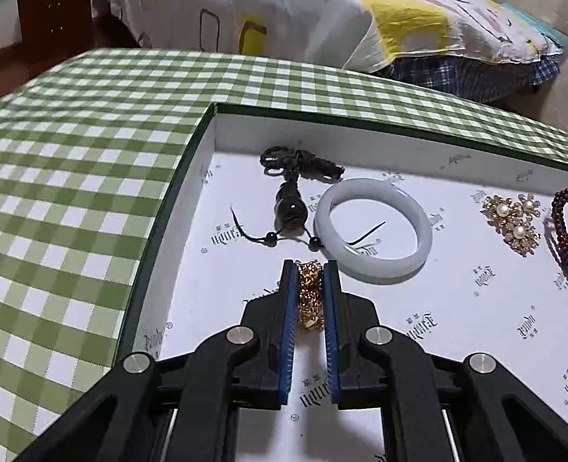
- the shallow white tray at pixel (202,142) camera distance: 18.5 cm
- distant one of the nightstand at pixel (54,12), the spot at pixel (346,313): the nightstand at pixel (54,12)
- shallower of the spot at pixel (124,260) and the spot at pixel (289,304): the spot at pixel (289,304)
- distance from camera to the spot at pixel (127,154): 20.9 cm
